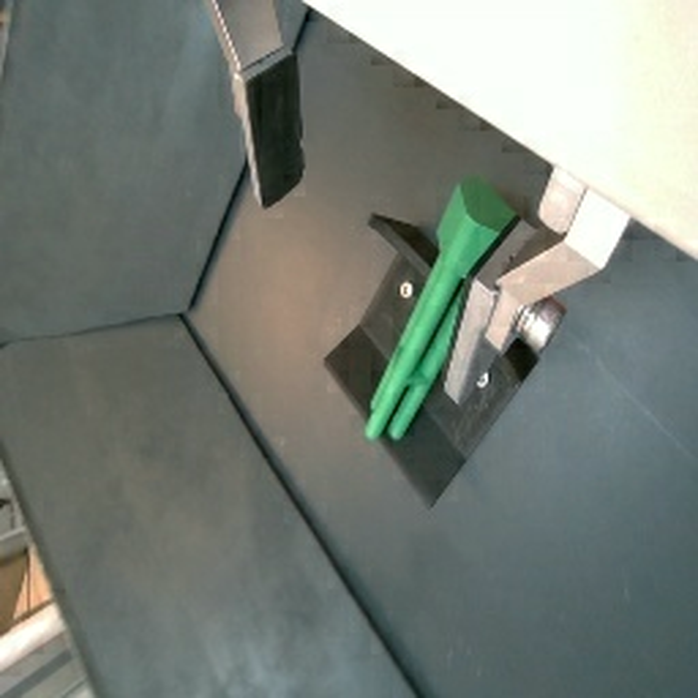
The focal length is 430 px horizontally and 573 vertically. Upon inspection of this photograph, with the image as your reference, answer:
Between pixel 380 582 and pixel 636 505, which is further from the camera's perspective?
pixel 380 582

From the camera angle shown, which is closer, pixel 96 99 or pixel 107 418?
pixel 96 99

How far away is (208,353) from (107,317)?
11.8cm

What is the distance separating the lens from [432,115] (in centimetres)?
32.3

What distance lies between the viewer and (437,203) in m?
0.326

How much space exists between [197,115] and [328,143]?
4.99 inches

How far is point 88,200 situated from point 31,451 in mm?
201

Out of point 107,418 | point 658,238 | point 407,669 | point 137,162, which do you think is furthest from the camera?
point 107,418

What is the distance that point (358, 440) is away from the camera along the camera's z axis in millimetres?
380

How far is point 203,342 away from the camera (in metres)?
0.481

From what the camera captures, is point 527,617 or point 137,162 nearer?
point 527,617

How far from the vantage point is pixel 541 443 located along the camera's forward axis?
0.300 metres

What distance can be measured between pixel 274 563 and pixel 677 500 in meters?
0.311

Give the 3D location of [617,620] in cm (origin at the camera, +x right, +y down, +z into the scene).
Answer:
(18.6, 13.7, 28.4)

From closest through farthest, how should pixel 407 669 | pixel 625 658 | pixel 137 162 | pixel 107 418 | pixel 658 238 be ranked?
pixel 658 238, pixel 625 658, pixel 407 669, pixel 137 162, pixel 107 418

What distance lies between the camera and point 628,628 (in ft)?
0.921

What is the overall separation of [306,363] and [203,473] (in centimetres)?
13.5

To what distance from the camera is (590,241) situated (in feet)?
0.296

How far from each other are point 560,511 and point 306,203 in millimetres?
278

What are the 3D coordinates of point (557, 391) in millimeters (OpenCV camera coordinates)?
(150, 22, 293)

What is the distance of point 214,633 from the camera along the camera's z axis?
0.372m

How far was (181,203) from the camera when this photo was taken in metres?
0.425

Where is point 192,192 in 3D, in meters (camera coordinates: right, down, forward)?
(-0.148, -0.117, 0.421)
